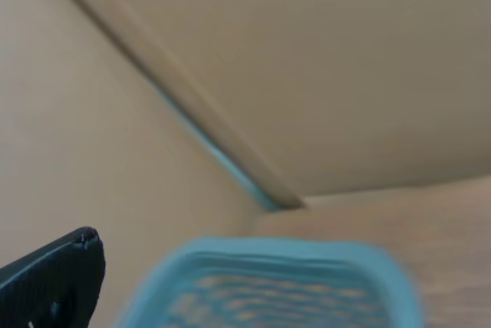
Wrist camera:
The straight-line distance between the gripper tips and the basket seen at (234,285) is 34.6 cm.
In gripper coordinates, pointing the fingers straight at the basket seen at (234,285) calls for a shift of 7.2 cm to the left and 26.4 cm down.
